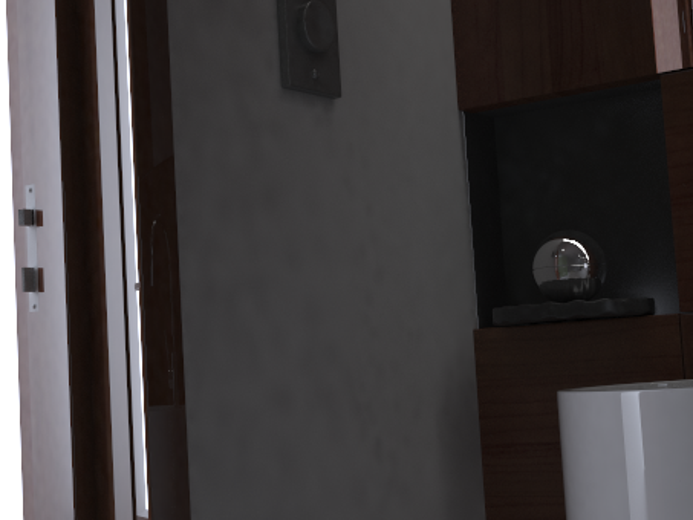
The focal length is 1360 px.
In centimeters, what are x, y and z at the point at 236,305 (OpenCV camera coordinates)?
(-12, 5, 153)

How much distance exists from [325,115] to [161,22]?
30cm

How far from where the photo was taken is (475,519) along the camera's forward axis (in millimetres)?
1897

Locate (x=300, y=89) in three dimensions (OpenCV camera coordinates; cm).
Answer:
(-6, -21, 165)

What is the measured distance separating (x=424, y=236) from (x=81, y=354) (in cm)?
59

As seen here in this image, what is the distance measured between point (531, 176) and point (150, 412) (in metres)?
0.83

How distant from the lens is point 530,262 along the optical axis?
79.6 inches

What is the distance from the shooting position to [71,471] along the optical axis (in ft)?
4.64

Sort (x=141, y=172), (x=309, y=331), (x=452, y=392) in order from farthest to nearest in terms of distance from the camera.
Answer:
(x=452, y=392) > (x=309, y=331) > (x=141, y=172)

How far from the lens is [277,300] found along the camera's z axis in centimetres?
159

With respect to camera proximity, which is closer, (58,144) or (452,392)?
(58,144)

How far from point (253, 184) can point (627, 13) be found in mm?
598

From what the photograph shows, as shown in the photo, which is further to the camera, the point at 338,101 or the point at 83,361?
the point at 338,101

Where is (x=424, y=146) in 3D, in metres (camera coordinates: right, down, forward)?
(0.11, -0.16, 1.89)

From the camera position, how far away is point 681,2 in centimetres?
177

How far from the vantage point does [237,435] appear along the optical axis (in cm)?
151

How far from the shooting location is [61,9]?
146cm

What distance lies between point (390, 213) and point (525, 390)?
0.32 m

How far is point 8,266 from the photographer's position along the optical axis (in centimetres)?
330

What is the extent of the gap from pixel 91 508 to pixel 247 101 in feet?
1.61

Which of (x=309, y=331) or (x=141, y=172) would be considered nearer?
(x=141, y=172)

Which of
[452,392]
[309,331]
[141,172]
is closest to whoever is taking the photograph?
[141,172]

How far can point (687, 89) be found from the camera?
5.78 ft
